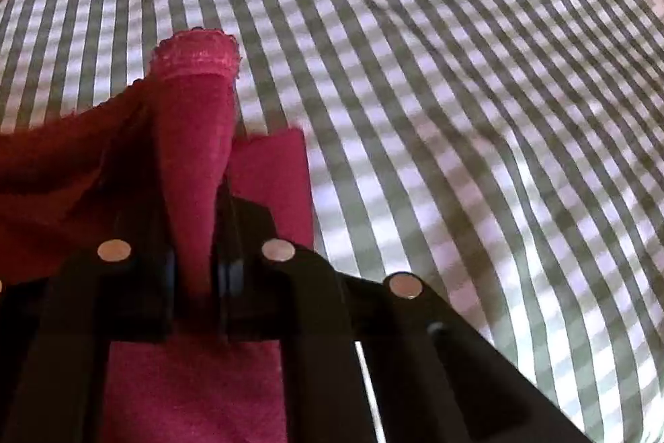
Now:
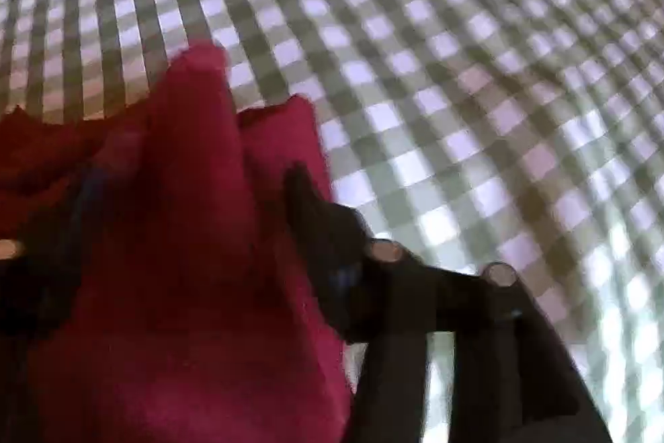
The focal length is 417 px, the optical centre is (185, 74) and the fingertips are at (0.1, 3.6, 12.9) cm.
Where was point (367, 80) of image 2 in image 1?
[346, 123]
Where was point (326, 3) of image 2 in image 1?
[324, 63]
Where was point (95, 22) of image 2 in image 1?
[139, 54]
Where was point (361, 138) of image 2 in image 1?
[334, 163]
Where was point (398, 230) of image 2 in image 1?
[354, 230]
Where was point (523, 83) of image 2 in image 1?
[467, 138]
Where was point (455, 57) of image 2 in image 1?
[416, 114]
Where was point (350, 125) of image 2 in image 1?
[328, 153]
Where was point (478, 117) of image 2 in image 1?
[426, 158]
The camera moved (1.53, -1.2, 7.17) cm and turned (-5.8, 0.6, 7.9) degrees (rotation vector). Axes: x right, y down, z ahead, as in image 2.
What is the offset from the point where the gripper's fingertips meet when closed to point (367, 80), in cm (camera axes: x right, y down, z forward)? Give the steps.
Same point in image 1: (346, 123)
Lens distortion: small
Corrected for the turn = (346, 123) rotated by (5.8, -0.6, -7.9) degrees = (343, 59)
Parallax in x = 343 - 367 = -24 px
Pixels from centre = 343 - 185 = 158 px
Depth = (focal length × move right - pixels from centre × move ahead) / parallax = (417 × 1.53 - 158 × 7.17) / (-24) = (638.01 - 1132.86) / (-24) = -494.85 / (-24) = 20.6 cm
Right of the camera ≈ 9.6 cm
Down from the camera ≈ 0.3 cm
Offset = (right, down, depth) - fingertips = (9.6, 0.3, 20.6) - (0.1, 3.6, 12.9) = (9.5, -3.3, 7.7) cm
If I closed now, would that point be between the fingertips? no
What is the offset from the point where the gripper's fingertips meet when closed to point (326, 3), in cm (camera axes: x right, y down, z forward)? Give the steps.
Same point in image 1: (324, 63)
Lens distortion: too large to triangulate
Depth ≈ 23.8 cm
Right of the camera ≈ 8.5 cm
Down from the camera ≈ -4.3 cm
Offset = (right, down, depth) - fingertips = (8.5, -4.3, 23.8) - (0.1, 3.6, 12.9) = (8.4, -7.9, 10.9) cm
If I closed now, would that point be between the fingertips? no
